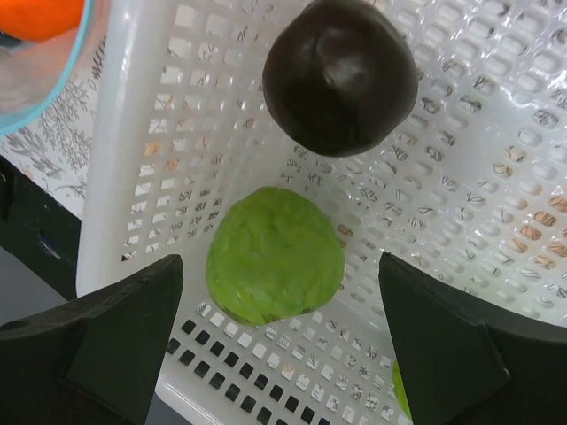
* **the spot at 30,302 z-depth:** 0.42 m.
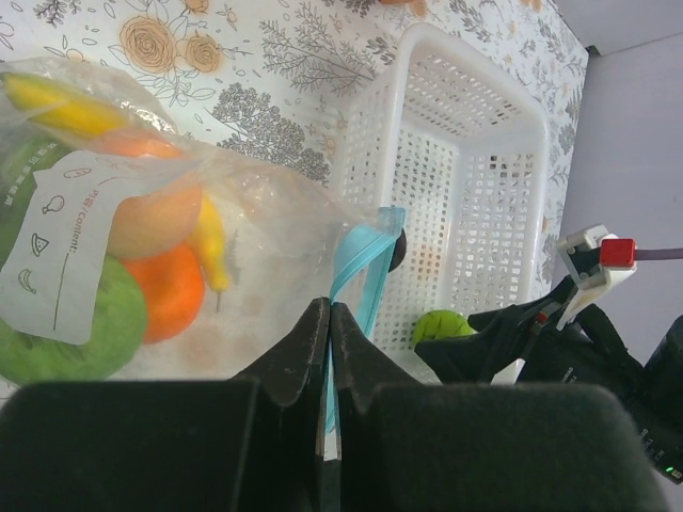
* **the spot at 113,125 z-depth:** 0.26 m.
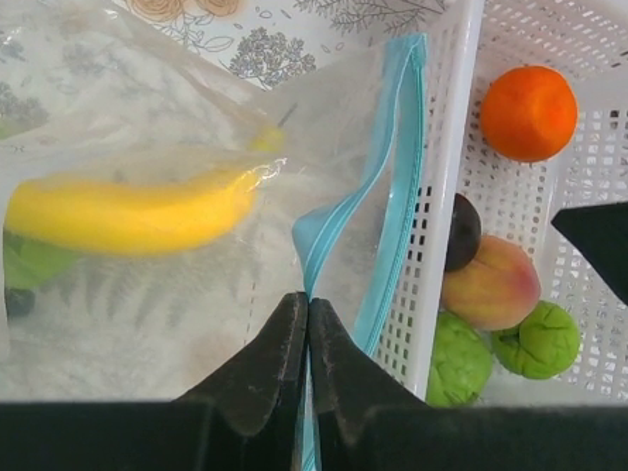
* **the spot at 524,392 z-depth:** 0.50 m.
